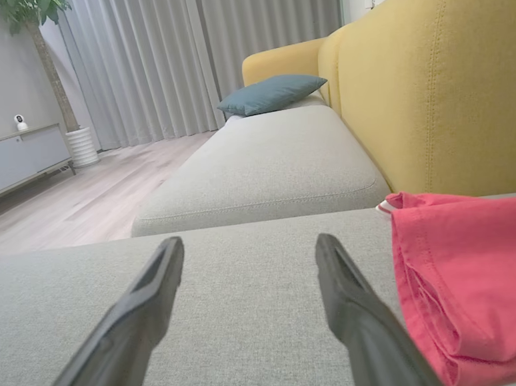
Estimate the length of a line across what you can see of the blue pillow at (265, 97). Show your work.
Physical span ≈ 53.6 cm
Edge pixels: (225, 112), (320, 77)
Span in the image = √((320 - 225)² + (112 - 77)²) = 101 px
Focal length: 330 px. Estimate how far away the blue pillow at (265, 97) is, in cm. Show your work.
Depth = focal length × physical span / span in the image = 330 × 53.6 / 101 = 175.1 cm
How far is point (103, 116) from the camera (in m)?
3.998
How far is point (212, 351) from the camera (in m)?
0.254
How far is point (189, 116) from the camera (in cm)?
384.4
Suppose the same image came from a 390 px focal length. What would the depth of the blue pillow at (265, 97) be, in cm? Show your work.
Depth = focal length × physical span / span in the image = 390 × 53.6 / 101 = 207.0 cm
